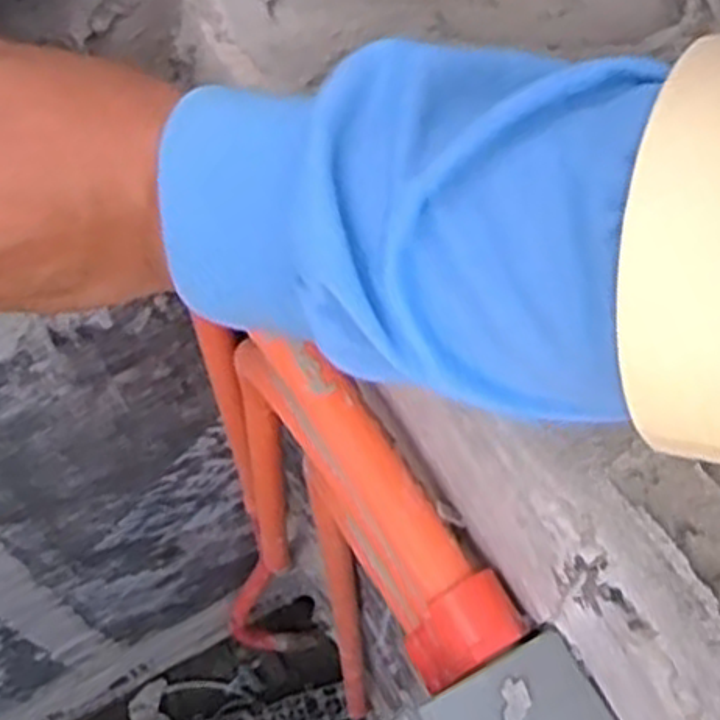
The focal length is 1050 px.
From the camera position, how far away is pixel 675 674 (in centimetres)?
26.5

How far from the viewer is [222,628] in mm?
1299

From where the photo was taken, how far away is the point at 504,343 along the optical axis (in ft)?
0.742

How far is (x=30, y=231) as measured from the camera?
276 millimetres

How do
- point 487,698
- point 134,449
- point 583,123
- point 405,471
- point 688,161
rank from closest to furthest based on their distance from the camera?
point 688,161
point 583,123
point 487,698
point 405,471
point 134,449

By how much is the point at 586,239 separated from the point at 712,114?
0.107 ft

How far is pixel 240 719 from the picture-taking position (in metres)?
1.268

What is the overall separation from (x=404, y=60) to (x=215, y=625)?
3.675 feet

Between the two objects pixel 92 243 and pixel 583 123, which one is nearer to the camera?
pixel 583 123

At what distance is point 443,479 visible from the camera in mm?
362

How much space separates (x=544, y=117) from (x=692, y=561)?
12.4 cm

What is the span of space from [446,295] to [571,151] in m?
0.040

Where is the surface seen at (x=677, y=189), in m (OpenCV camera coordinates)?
(0.059, -0.032, 0.196)

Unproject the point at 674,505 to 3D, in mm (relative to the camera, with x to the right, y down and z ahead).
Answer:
(85, 39, 279)

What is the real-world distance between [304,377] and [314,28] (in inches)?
4.58

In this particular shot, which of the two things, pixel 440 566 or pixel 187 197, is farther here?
pixel 440 566

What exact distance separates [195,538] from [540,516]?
0.677 metres

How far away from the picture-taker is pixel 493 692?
315 millimetres

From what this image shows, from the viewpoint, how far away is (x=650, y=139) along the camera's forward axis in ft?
0.660

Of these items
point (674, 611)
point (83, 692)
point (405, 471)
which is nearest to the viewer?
point (674, 611)

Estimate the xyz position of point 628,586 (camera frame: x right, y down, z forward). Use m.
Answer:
(0.071, 0.060, 0.273)

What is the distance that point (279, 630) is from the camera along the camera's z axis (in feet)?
4.287

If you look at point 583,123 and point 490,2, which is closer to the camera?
point 583,123
